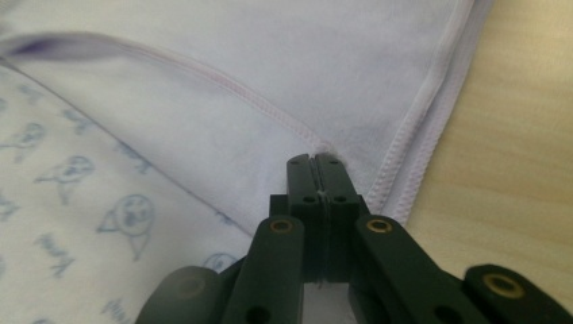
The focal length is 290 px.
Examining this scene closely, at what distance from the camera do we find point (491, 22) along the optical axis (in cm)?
15.1

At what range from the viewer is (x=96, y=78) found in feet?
0.653

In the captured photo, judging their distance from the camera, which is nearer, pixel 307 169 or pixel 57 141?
pixel 307 169

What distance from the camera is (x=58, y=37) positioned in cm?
22.2

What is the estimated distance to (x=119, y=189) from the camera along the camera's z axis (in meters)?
0.151

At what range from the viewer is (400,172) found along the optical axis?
0.102 metres

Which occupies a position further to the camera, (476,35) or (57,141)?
(57,141)

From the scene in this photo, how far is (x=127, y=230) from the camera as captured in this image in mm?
132

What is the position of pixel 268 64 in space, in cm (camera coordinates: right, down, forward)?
(-1.0, -5.7, 17.2)

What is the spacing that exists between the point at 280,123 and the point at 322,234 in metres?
0.079

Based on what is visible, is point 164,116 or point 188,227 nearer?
point 188,227

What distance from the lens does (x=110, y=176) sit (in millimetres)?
161

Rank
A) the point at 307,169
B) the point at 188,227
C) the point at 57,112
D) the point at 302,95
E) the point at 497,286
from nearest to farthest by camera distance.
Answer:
1. the point at 497,286
2. the point at 307,169
3. the point at 188,227
4. the point at 302,95
5. the point at 57,112

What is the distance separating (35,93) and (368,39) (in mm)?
224

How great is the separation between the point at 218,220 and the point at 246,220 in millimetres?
15

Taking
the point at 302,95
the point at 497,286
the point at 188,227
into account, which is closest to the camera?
the point at 497,286

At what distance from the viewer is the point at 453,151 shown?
0.405 feet

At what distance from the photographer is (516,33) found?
0.478 feet

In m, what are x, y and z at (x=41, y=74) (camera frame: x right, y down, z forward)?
(-0.177, -0.063, 0.211)

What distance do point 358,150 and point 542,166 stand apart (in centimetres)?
7.2

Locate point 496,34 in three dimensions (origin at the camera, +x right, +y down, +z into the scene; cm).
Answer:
(10.7, -6.5, 14.8)

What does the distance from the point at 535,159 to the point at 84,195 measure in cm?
21.1

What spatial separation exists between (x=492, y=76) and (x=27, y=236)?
9.57 inches
